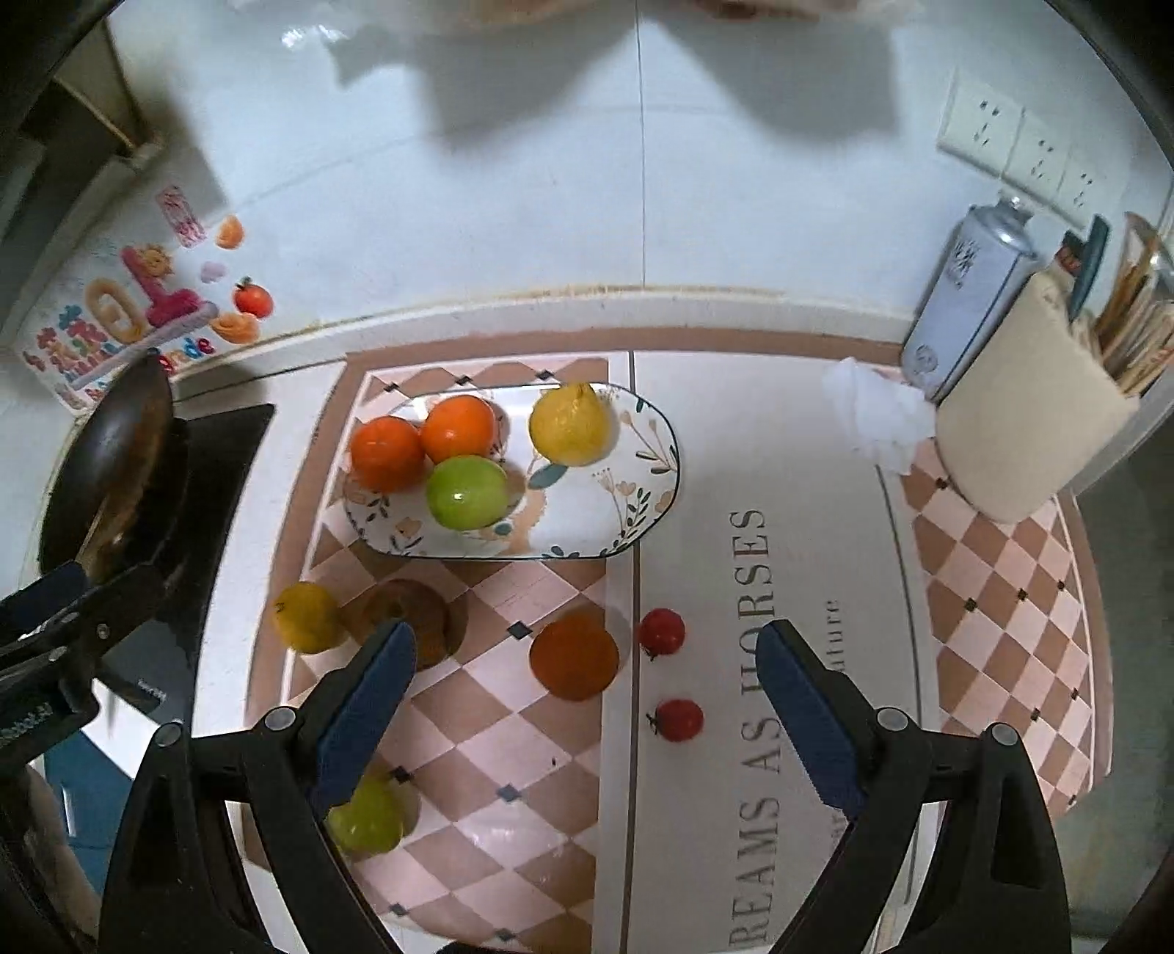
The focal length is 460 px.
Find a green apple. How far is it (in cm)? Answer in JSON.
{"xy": [467, 491], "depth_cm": 30.4}
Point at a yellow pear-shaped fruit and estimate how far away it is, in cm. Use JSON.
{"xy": [569, 426], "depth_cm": 31.6}
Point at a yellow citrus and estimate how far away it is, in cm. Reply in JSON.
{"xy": [307, 617], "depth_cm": 27.7}
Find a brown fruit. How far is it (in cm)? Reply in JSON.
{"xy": [411, 609], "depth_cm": 27.1}
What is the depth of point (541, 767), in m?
0.265
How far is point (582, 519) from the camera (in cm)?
34.0
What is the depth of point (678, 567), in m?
0.324
